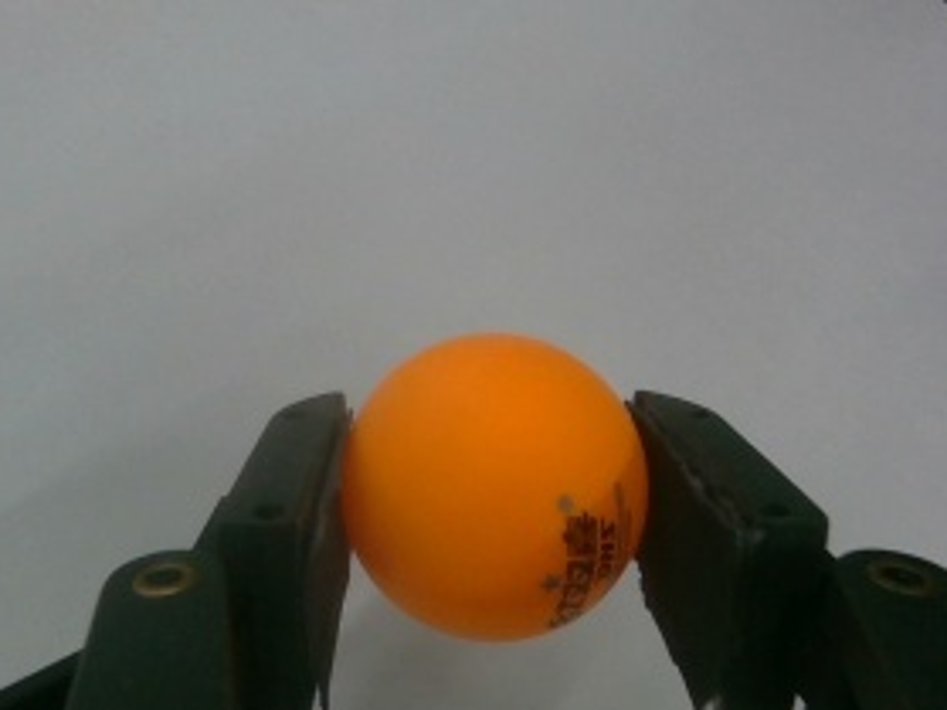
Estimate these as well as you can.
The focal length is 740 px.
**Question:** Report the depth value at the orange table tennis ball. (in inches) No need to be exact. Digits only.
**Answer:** 3

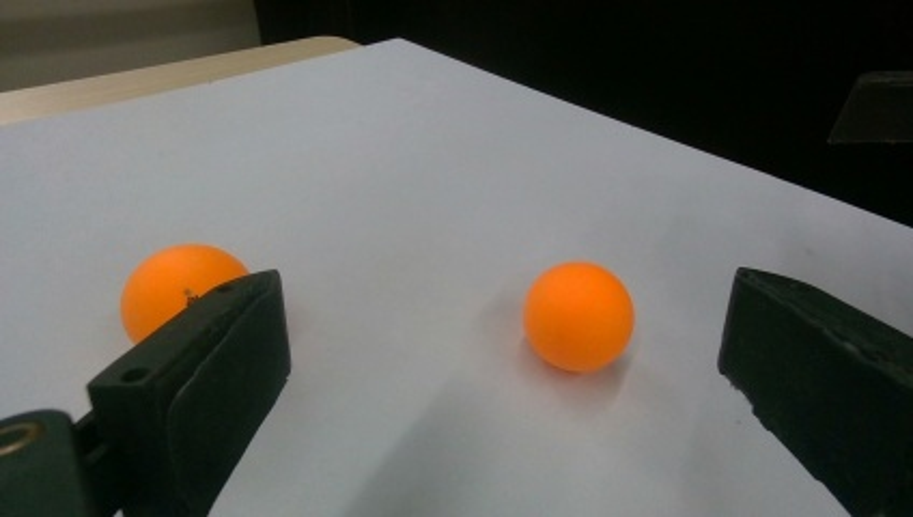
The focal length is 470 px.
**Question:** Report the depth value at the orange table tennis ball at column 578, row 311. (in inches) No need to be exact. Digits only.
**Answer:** 6

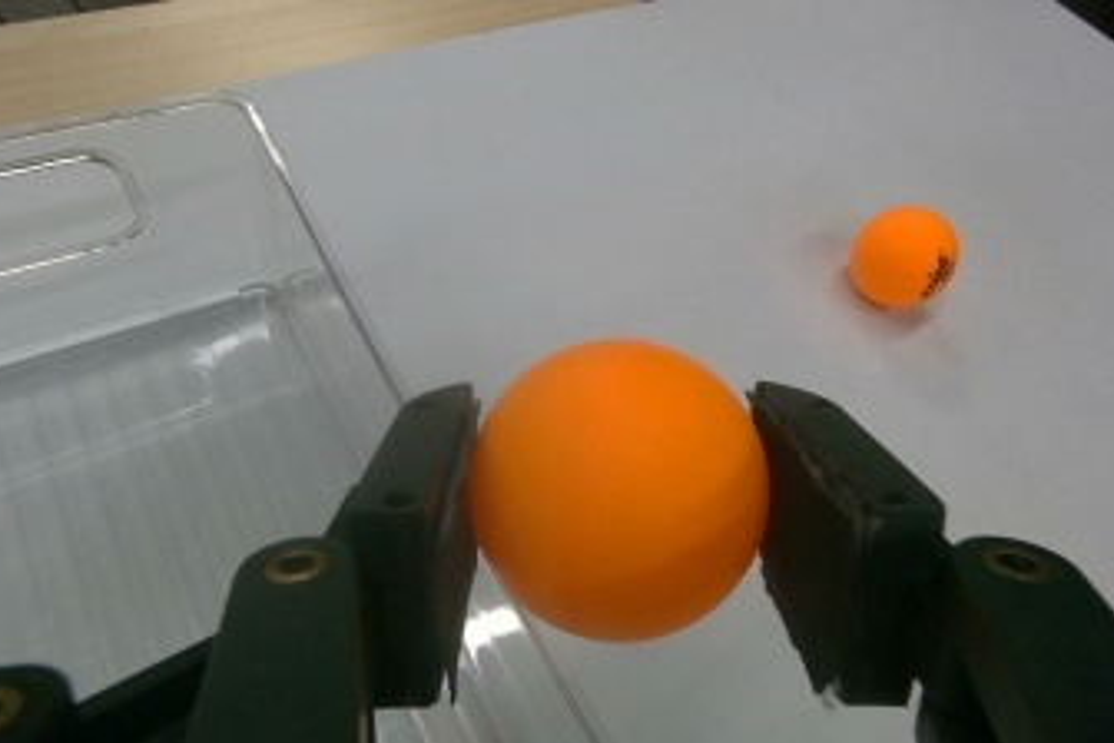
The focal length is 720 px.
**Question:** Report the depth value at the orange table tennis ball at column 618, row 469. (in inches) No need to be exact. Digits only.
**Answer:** 3

